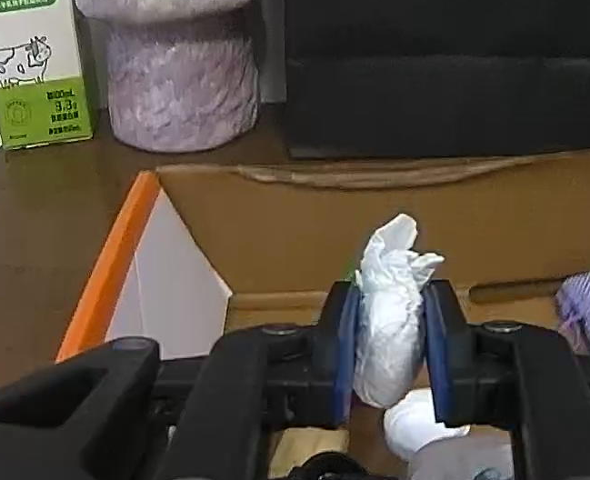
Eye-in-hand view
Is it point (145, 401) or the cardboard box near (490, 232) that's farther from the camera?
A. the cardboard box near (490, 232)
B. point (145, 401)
A.
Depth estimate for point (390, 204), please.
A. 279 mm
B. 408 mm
A.
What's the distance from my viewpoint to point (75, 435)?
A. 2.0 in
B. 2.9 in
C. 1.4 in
B.
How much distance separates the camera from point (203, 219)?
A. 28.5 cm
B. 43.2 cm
A.
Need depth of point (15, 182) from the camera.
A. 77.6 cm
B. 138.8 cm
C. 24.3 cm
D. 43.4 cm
D.
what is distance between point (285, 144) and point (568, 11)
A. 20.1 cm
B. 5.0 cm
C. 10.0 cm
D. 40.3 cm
A.
